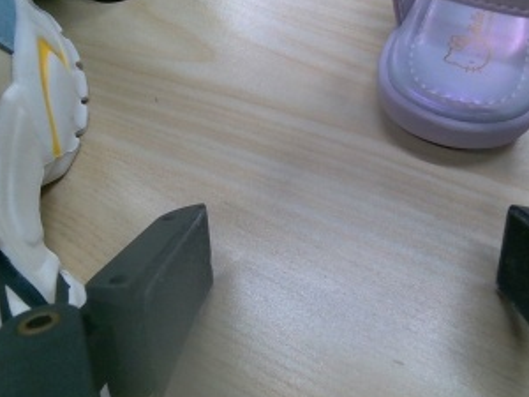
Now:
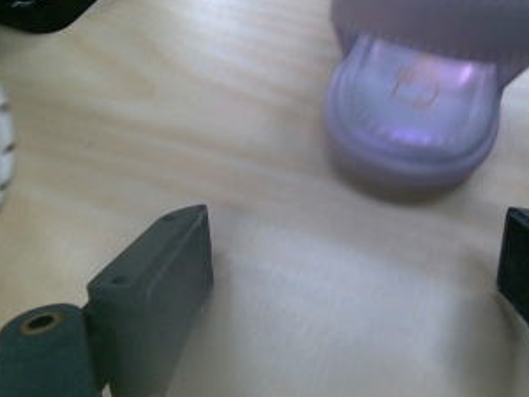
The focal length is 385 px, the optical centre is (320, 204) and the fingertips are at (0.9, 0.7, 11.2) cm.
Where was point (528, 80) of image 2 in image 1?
out of view
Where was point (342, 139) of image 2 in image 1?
[395, 98]
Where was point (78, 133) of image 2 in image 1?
[144, 89]
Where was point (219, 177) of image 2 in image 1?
[274, 134]
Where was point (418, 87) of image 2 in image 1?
[470, 54]
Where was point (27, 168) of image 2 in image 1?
[100, 118]
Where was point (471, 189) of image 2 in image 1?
[516, 155]
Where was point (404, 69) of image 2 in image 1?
[456, 38]
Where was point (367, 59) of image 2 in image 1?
[421, 25]
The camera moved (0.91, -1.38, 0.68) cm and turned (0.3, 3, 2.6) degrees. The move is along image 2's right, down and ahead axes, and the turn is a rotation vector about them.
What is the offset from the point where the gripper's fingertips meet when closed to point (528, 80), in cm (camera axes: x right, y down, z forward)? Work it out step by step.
Same point in image 1: out of view, so can't triangulate
Depth by eye ≈ 14.5 cm
Right of the camera = (x - centre x) · depth / focal length = (528 - 320) · 14.5 / 385 = 7.8 cm
Down from the camera = (y - centre y) · depth / focal length = (80 - 204) · 14.5 / 385 = -4.7 cm
From the fingertips = (right, down, depth) - fingertips = (7.8, -4.7, 14.5) - (0.9, 0.7, 11.2) = (6.9, -5.4, 3.3) cm
Between the fingers? no
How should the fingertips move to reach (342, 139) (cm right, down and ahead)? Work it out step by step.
Same point in image 1: (395, 98)
Lens distortion: small
Without the rotation = (395, 98) rotated by (-0.3, -3, -2.6) degrees = (369, 98)
Shift in y = 98 - 139 = -41 px
Pixels from centre = 98 - 204 = -106 px
Depth = (focal length · move down - pixels from centre · move ahead) / shift = (385 · (-1.38) - (-106) · 0.68) / (-41) = (-531.3 - (-72.08)) / (-41) = -459.22 / (-41) = 11.2 cm
Right of the camera = (x - centre x) · depth / focal length = (342 - 320) · 11.2 / 385 = 0.6 cm
Down from the camera = (y - centre y) · depth / focal length = (139 - 204) · 11.2 / 385 = -1.9 cm
From the fingertips = (right, down, depth) - fingertips = (0.6, -1.9, 11.2) - (0.9, 0.7, 11.2) = (-0.3, -2.6, 0.0) cm
Between the fingers? no
